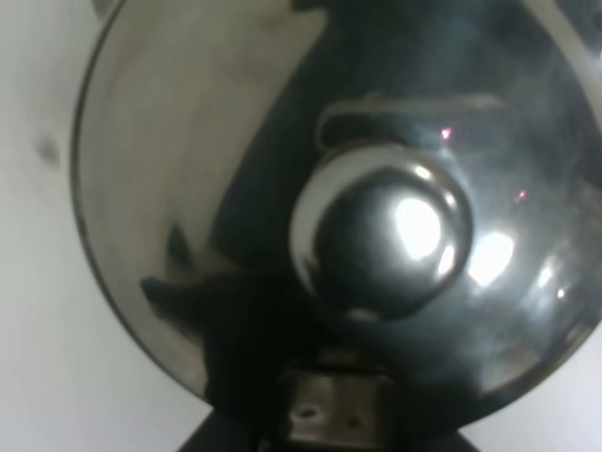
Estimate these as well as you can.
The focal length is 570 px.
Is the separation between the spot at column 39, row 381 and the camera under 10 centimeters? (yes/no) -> No.
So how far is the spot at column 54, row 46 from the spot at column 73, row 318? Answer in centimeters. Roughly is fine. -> Just about 13 centimeters.
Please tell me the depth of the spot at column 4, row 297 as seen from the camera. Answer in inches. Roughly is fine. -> I'd estimate 11 inches.
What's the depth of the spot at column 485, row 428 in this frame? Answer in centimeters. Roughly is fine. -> Looks like 25 centimeters.
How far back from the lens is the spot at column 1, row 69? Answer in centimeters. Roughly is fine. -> Maybe 26 centimeters.
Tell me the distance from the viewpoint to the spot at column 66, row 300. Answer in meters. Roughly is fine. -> That's 0.27 meters.
